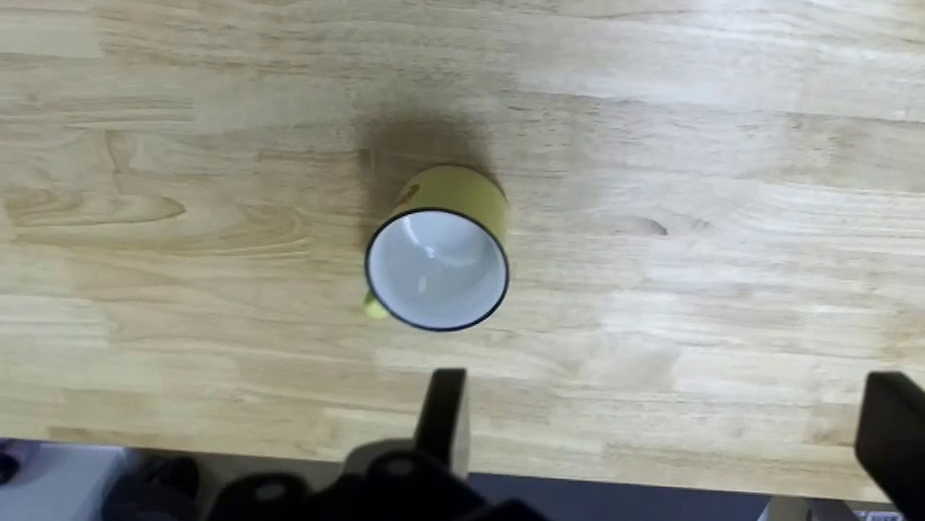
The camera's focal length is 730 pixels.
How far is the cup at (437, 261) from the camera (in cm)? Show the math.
True size ≈ 11.4 cm
Edge pixels: (437, 166), (437, 330)
Size in pixels = 330 - 166 = 164 px
Depth = focal length * true size / size in pixels = 730 * 11.4 / 164 = 50.7 cm
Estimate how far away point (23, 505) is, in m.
1.521
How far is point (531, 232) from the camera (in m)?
0.562
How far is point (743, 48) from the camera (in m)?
0.480
